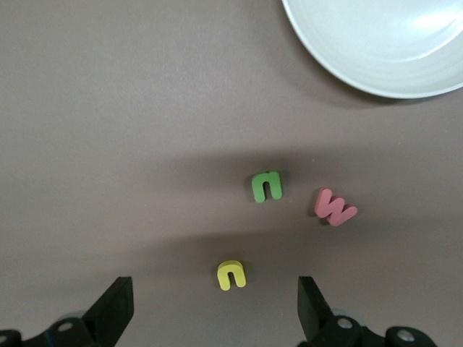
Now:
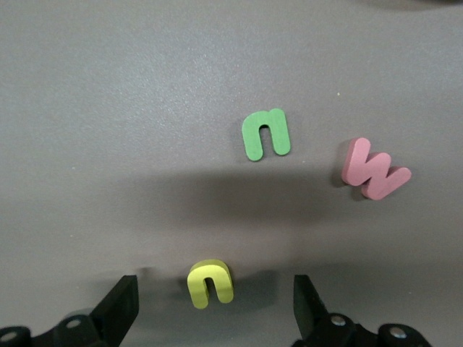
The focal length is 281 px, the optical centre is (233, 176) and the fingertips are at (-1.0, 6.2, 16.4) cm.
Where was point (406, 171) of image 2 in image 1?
[354, 209]
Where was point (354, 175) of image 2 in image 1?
[321, 211]
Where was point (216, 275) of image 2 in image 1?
[235, 270]
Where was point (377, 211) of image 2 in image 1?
[336, 231]
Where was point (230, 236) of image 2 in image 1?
[244, 246]
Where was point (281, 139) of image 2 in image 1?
[276, 190]
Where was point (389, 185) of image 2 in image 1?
[343, 217]
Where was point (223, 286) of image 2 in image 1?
[240, 277]
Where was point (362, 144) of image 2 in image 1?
[326, 193]
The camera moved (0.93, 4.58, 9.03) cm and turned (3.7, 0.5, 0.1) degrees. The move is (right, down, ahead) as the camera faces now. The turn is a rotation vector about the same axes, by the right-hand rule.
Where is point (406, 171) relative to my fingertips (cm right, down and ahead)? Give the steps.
In image 1: (354, 209)
Lens distortion: small
Corrected for the turn = (354, 209) rotated by (-3.7, -0.5, -0.1) degrees = (352, 227)
Parallax in y = 227 - 171 = 56 px
Pixels from centre = 227 - 176 = 51 px
Depth = (focal length * move down - pixels from centre * move ahead) / parallax = (281 * 4.58 - 51 * 9.03) / 56 = (1286.98 - 460.53) / 56 = 826.45 / 56 = 14.8 cm
Right of the camera = (x - centre x) * depth / focal length = (406 - 233) * 14.8 / 281 = 9.1 cm
Down from the camera = (y - centre y) * depth / focal length = (171 - 176) * 14.8 / 281 = -0.3 cm
Offset = (right, down, depth) - fingertips = (9.1, -0.3, 14.8) - (-1.0, 6.2, 16.4) = (10.1, -6.5, -1.6) cm
Would closing now pinch that exact spot? no
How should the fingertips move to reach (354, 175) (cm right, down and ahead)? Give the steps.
In image 1: (321, 211)
Lens distortion: small
Corrected for the turn = (321, 211) rotated by (-3.7, -0.5, -0.1) degrees = (319, 229)
Parallax in y = 229 - 175 = 54 px
Pixels from centre = 229 - 176 = 53 px
Depth = (focal length * move down - pixels from centre * move ahead) / parallax = (281 * 4.58 - 53 * 9.03) / 54 = (1286.98 - 478.59) / 54 = 808.39 / 54 = 15.0 cm
Right of the camera = (x - centre x) * depth / focal length = (354 - 233) * 15.0 / 281 = 6.5 cm
Down from the camera = (y - centre y) * depth / focal length = (175 - 176) * 15.0 / 281 = -0.1 cm
Offset = (right, down, depth) - fingertips = (6.5, -0.1, 15.0) - (-1.0, 6.2, 16.4) = (7.5, -6.3, -1.4) cm
Would closing now pinch that exact spot? no
